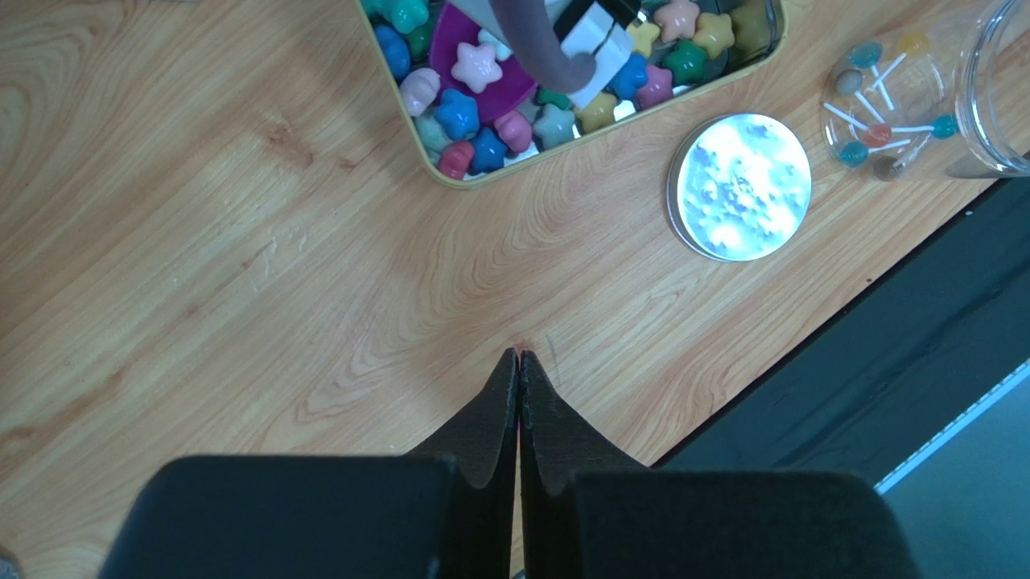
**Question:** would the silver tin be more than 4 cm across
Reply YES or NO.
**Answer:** YES.

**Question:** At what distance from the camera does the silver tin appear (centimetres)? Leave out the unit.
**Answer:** 29.9

